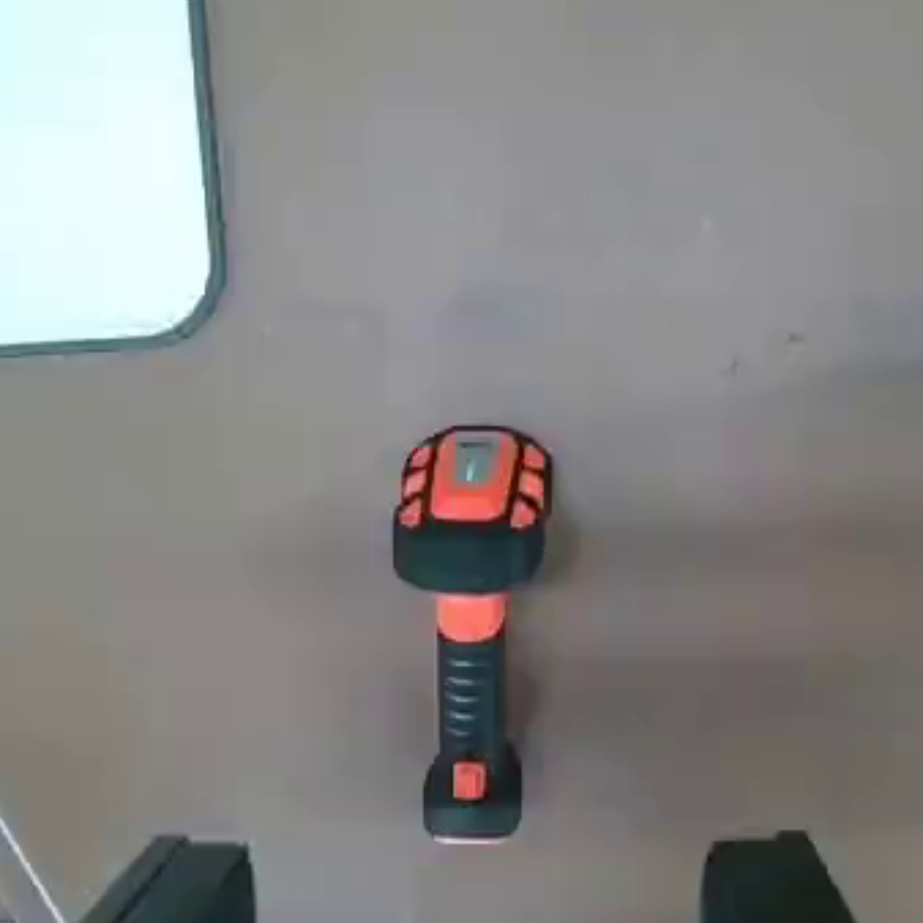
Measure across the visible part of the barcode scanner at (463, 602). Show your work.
Actual size ≈ 20.0 cm
Opposite edges: (440, 840), (480, 427)
Size in pixels = √((480 - 440)² + (840 - 427)²) = 415 px
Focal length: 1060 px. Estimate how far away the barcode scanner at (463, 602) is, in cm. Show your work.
Depth = focal length × actual size / size in pixels = 1060 × 20.0 / 415 = 51.1 cm
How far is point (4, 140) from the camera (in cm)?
52.6
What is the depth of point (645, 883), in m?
0.574
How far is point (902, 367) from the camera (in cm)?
53.3
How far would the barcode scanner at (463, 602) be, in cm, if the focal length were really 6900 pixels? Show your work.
Depth = focal length × actual size / size in pixels = 6900 × 20.0 / 415 = 332.5 cm
